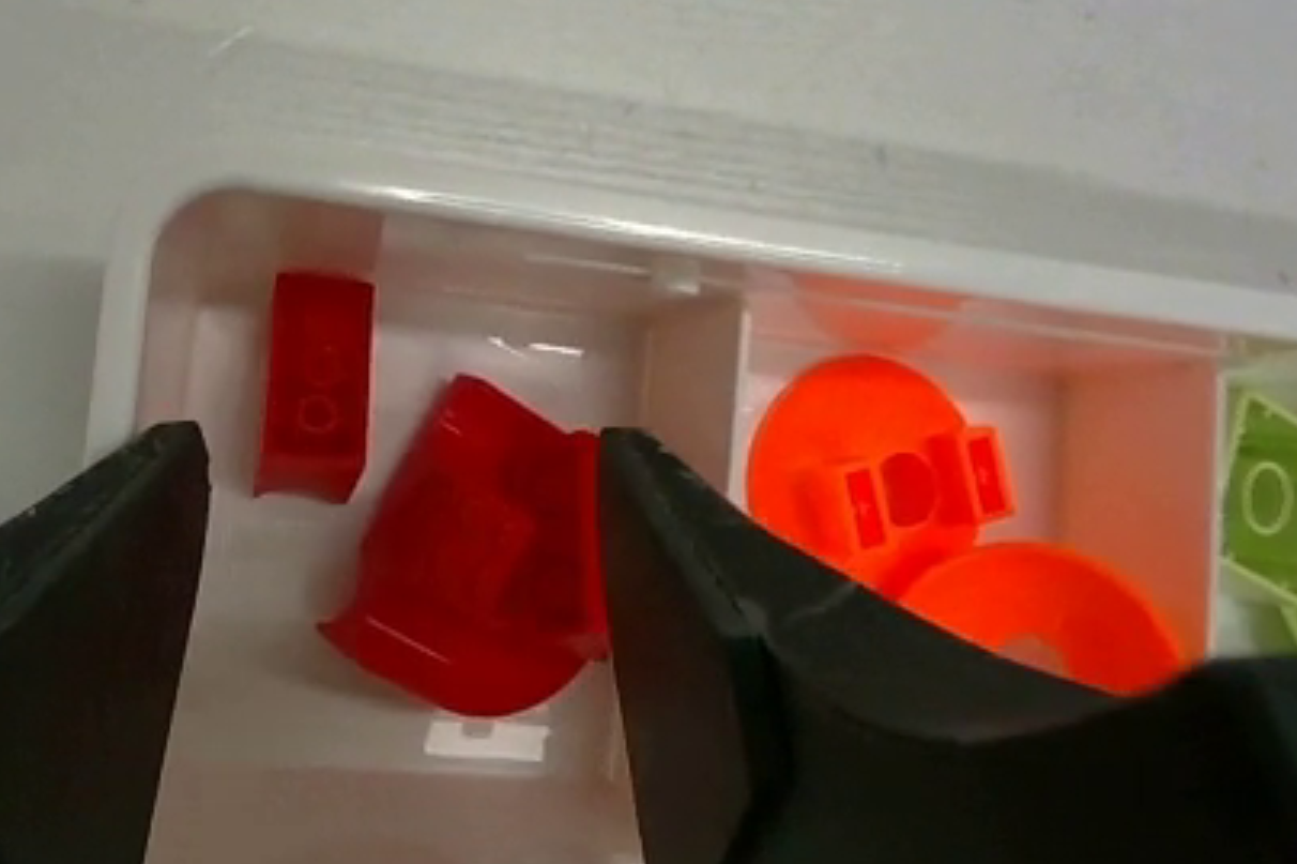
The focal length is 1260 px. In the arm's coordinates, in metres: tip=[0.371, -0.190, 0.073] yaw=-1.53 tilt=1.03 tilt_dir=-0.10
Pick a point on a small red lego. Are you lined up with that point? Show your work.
Small red lego: pixel (319, 361)
Where the gripper would land if lowered straight down: (365, 460)
Error right in the image: about -0.007 m
Error up in the image: about 0.016 m
Image right, in the arm's axes = (cos(yaw), sin(yaw)) = (cos(-1.53), sin(-1.53)) = (0.041, -0.999)
Image up, in the arm's axes = (-sin(yaw), cos(yaw)) = (0.999, 0.041)
Move = error right * image right + error up * image up = -0.007 * (0.041, -0.999) + 0.016 * (0.999, 0.041) = (0.016, 0.008) m
New position = tip + move = (0.371, -0.190) + (0.016, 0.008) = (0.387, -0.182) m
Length of the move = sqrt(0.016^2 + 0.008^2) = 0.018 m
Lined up (within 0.02 m)? 0.018 < 0.02, so yes
